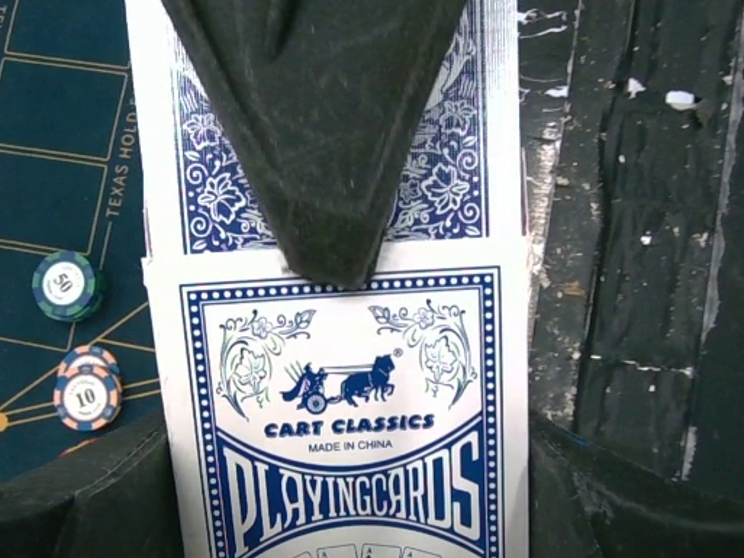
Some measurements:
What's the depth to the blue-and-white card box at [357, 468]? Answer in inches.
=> 3.9
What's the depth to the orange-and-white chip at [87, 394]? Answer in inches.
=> 13.5
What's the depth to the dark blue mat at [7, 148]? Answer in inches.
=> 14.7
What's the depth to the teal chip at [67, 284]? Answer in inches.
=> 13.4
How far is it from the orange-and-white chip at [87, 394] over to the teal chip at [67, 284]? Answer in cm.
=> 6.8
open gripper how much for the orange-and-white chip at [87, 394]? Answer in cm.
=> 4.3
